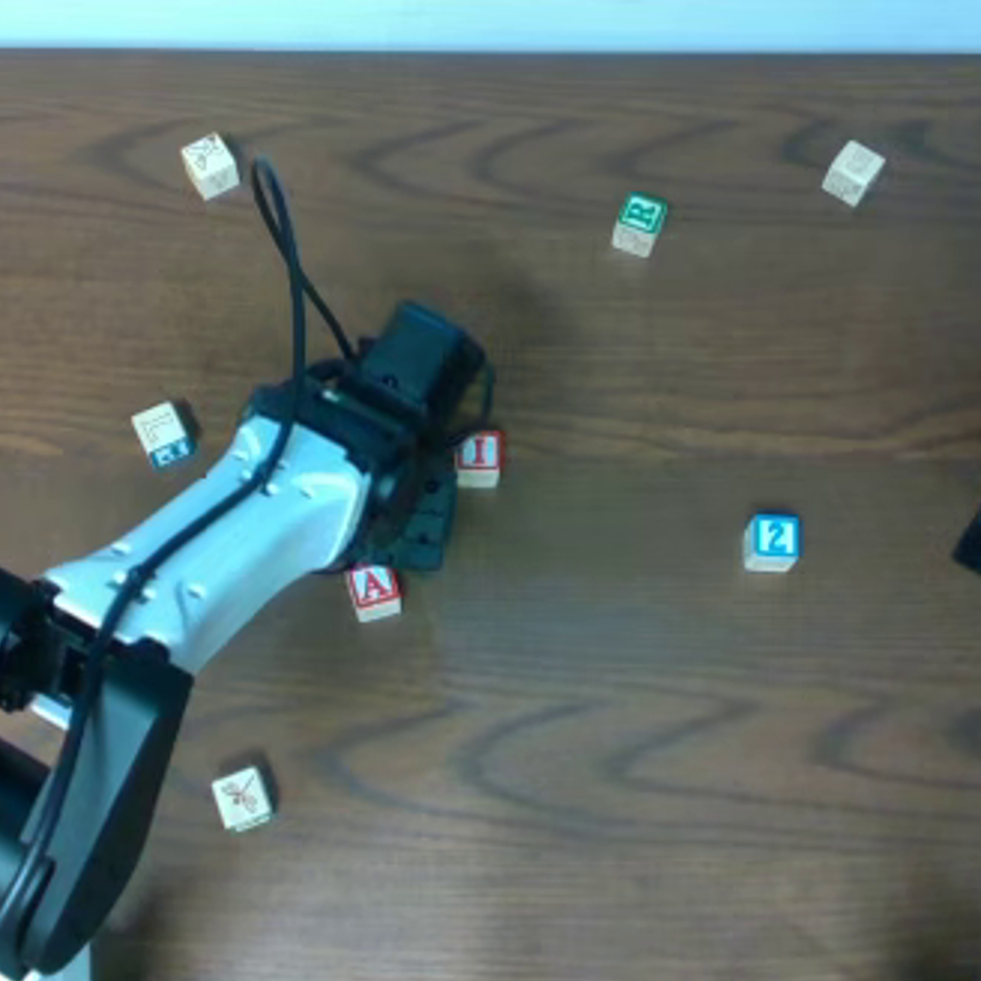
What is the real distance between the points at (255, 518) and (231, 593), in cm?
3.8
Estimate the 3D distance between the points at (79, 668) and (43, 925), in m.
0.089
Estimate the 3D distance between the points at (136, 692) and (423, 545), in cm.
37.4
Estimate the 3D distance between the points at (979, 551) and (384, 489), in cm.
30.4
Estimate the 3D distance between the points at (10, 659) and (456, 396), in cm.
31.1
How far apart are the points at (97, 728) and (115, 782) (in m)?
0.019
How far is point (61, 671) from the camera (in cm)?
49.6
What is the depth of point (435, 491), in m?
0.824
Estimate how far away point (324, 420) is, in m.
0.637
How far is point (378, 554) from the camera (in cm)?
82.1
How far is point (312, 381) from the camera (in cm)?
66.3
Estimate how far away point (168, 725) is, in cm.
47.5
